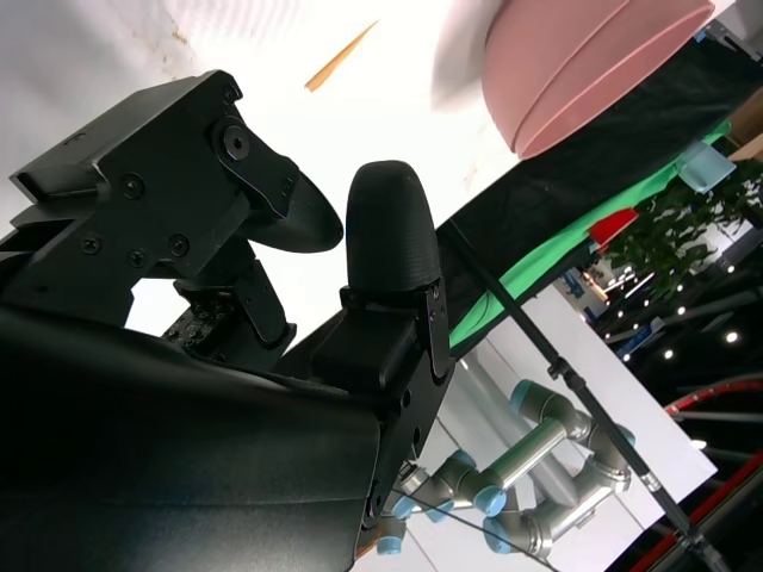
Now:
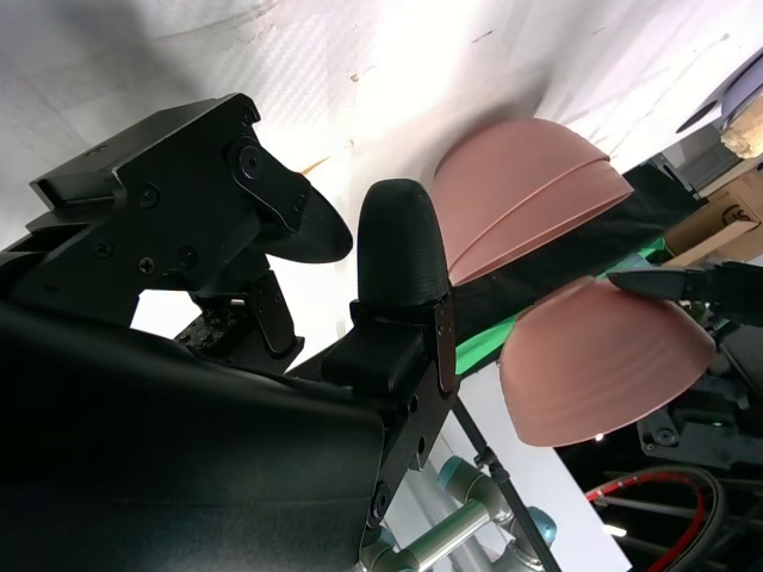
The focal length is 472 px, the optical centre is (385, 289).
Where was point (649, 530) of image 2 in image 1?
[729, 440]
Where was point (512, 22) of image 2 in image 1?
out of view
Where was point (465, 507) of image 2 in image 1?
[540, 425]
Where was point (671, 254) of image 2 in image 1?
[736, 145]
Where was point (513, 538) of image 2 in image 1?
[591, 452]
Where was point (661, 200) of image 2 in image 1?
[724, 77]
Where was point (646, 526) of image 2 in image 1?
[726, 435]
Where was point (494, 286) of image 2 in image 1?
[547, 197]
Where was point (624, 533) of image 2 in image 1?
[703, 444]
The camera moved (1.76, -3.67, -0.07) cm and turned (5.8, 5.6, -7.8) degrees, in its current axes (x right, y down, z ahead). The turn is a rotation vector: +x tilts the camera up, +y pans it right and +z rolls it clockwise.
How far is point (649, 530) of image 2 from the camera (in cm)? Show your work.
Match in image 1: (729, 440)
Lens distortion: small
Corrected for the turn = (729, 440) rotated by (-5.8, -5.6, 7.8) degrees = (650, 525)
Shift in y = 525 − 530 = -5 px, too small to triangulate
Depth by eye ≈ 281.1 cm
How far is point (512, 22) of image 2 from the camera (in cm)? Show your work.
Match in image 1: out of view, so can't triangulate
Depth by eye ≈ 20.2 cm
